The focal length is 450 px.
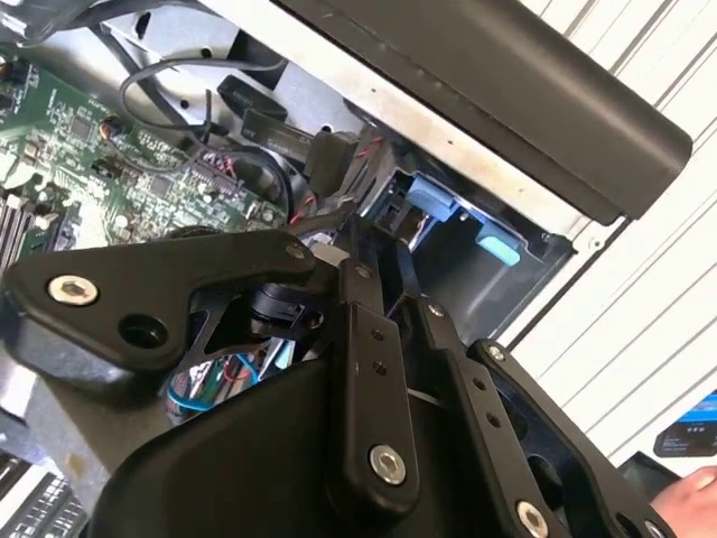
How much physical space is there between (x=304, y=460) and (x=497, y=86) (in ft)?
0.37

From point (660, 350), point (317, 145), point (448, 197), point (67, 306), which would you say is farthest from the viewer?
point (660, 350)

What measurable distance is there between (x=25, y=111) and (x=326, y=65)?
26.0cm

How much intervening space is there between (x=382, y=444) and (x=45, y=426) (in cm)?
5.1

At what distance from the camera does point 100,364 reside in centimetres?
6.4

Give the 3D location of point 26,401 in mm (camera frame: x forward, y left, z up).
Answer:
(67, 51, -21)

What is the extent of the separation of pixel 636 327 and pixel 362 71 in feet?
1.08

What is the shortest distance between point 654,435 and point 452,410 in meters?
0.41

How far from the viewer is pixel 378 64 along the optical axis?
0.418 feet

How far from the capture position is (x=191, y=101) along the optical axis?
287 millimetres

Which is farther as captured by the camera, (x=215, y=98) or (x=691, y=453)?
(x=691, y=453)

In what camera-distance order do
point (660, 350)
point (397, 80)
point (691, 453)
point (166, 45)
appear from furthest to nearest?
point (691, 453), point (660, 350), point (166, 45), point (397, 80)

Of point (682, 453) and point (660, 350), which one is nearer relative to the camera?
point (660, 350)

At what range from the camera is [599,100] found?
0.13m

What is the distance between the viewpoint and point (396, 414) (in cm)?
7.8

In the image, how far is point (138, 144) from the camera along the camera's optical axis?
0.29 m

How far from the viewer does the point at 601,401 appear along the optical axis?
381 mm

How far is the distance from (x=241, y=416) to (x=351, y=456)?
1.9cm

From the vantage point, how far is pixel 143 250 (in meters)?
0.09

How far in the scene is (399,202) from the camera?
0.536ft

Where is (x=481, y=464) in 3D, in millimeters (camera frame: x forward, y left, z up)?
(76, -21, -34)

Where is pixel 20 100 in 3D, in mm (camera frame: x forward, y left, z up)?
(280, 215, 106)

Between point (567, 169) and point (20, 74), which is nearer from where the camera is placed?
point (567, 169)
